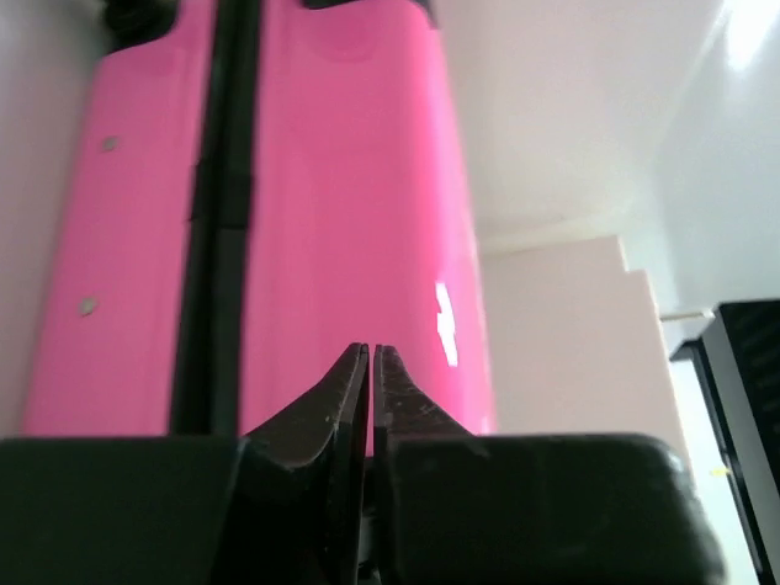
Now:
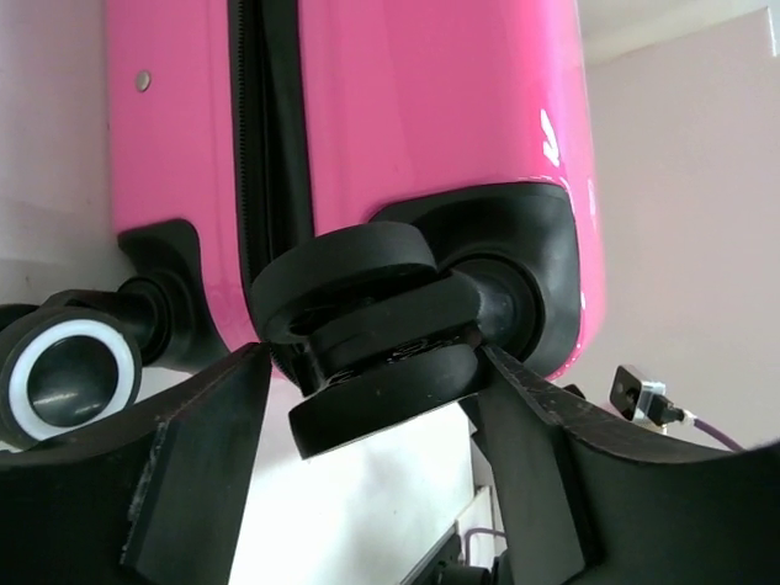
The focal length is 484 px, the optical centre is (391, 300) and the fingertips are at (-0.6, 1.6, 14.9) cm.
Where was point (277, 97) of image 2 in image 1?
[215, 349]
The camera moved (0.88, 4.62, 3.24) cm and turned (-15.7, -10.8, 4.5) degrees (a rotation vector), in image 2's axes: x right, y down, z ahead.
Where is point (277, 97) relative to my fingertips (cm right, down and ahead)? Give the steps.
Match in image 1: (215, 349)
Lens distortion: small
With the camera's turn undone = (215, 349) rotated by (15.7, 10.8, -4.5) degrees = (311, 226)
Parallax in y = 226 - 97 = 129 px
Pixels from centre = 226 - 300 = -74 px
Depth = (focal length * move down - pixels from centre * move ahead) / parallax = (484 * 4.62 - (-74) * 3.24) / 129 = (2236.08 - (-239.76)) / 129 = 2475.84 / 129 = 19.2 cm
Right of the camera = (x - centre x) * depth / focal length = (277 - 391) * 19.2 / 484 = -4.5 cm
Down from the camera = (y - centre y) * depth / focal length = (97 - 300) * 19.2 / 484 = -8.1 cm
From the fingertips = (right, down, depth) - fingertips = (-4.5, -8.1, 19.2) - (-0.6, 1.6, 14.9) = (-3.9, -9.7, 4.3) cm
If I closed now, would that point be between the fingertips? no
